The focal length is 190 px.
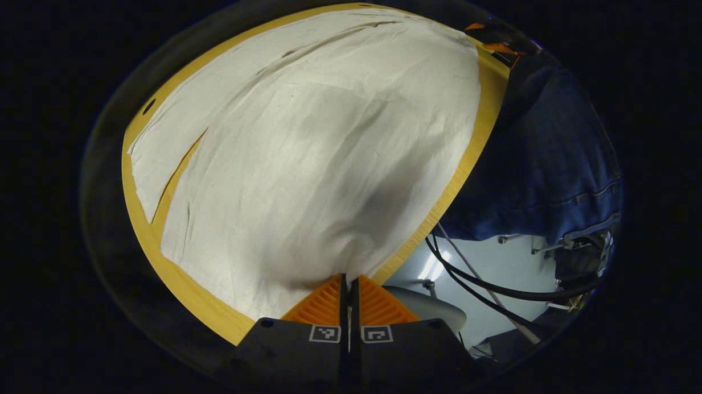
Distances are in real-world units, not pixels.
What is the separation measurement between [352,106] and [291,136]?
6.3cm

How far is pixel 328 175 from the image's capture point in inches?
5.56

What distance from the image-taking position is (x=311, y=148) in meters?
0.142

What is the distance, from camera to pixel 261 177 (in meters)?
0.138

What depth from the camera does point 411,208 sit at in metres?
0.143

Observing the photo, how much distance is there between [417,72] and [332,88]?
0.351 ft

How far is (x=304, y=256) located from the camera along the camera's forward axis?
13.4cm

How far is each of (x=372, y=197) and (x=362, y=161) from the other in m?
0.034

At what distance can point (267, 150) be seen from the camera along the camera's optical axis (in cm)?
14.0

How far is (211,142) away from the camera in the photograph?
13.7 centimetres

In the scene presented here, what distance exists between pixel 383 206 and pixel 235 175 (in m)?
0.131

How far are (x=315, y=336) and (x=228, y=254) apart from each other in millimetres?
119

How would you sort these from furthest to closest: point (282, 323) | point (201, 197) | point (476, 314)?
1. point (476, 314)
2. point (201, 197)
3. point (282, 323)

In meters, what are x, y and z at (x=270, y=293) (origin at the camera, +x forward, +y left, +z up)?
(0.130, 0.073, -0.098)

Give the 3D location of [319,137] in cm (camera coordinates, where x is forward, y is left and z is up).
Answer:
(14.3, 2.6, 5.6)

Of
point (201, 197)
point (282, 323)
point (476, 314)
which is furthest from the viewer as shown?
point (476, 314)

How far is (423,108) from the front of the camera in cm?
15.1

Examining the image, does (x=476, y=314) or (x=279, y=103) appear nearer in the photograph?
(x=279, y=103)

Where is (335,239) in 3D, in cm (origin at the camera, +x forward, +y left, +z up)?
(13.7, 1.2, -3.7)

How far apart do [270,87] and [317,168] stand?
11.9 centimetres

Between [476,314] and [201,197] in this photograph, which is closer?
[201,197]

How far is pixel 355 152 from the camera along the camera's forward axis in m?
0.144

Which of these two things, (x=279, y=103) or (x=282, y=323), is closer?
(x=282, y=323)
